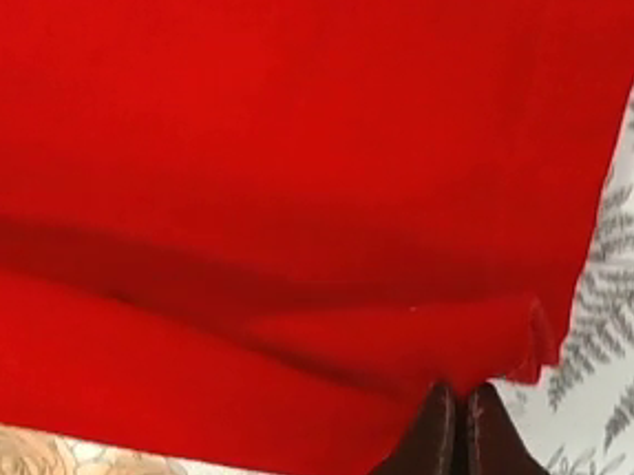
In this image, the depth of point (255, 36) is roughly 19.7 centimeters.
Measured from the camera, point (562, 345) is 20.8 centimeters away.
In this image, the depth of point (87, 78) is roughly 20.9 centimeters.
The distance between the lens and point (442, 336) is 19.5 centimeters.
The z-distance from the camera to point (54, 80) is 21.1 centimeters.
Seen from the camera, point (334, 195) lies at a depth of 20.1 centimeters.
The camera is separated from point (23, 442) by 25.9 centimeters.
